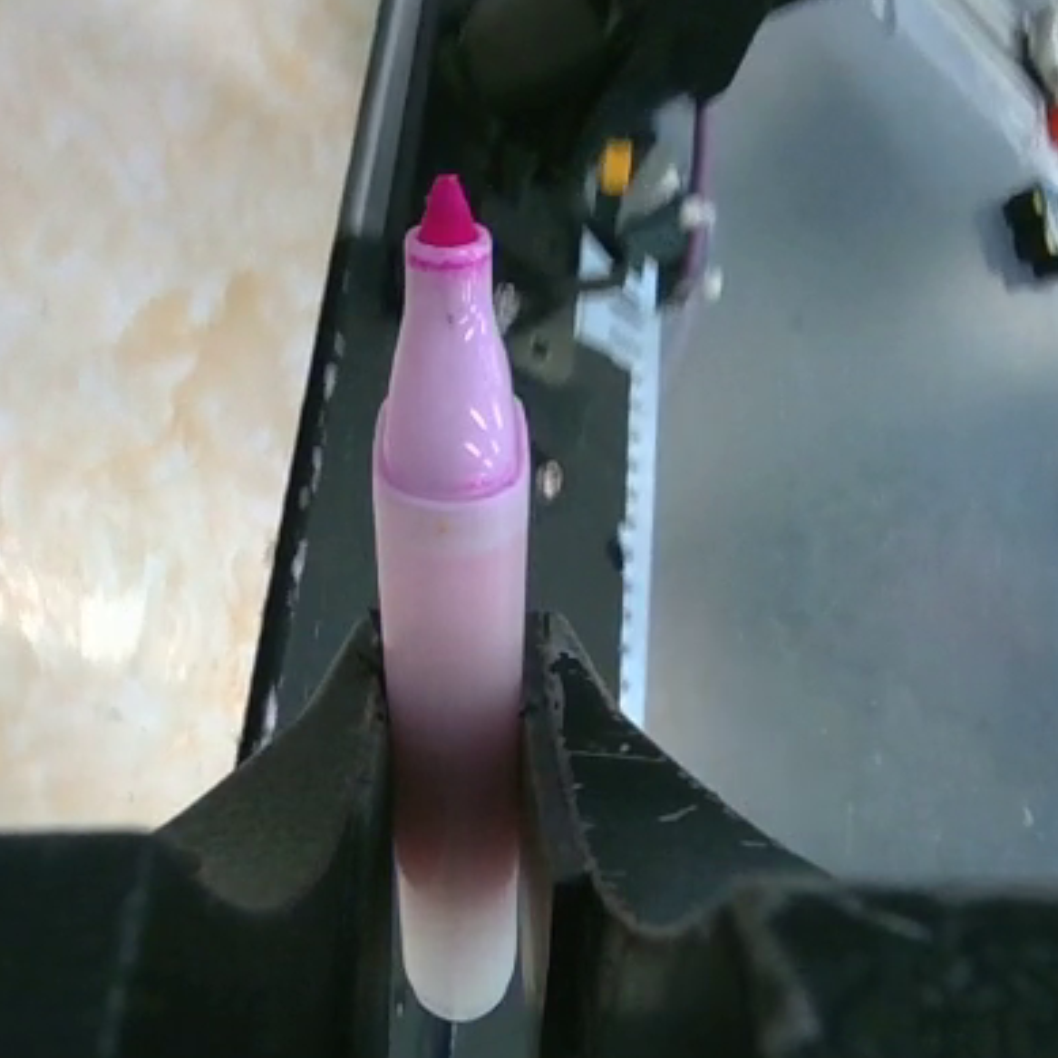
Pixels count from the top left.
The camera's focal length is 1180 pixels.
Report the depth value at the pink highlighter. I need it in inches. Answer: 4.0 in
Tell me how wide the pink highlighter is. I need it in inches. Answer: 0.5 in
